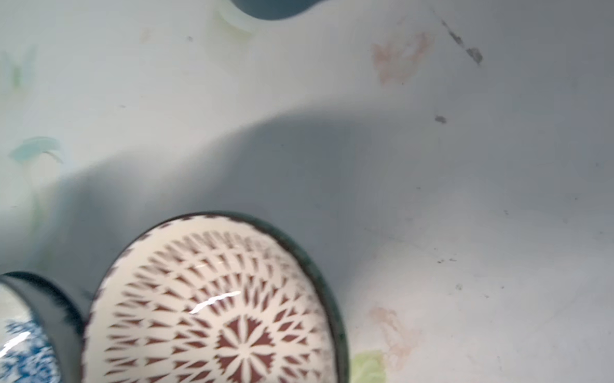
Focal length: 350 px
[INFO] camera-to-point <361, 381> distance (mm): 177
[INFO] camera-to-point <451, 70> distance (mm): 196
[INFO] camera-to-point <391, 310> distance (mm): 180
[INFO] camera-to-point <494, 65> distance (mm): 192
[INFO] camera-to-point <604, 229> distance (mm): 167
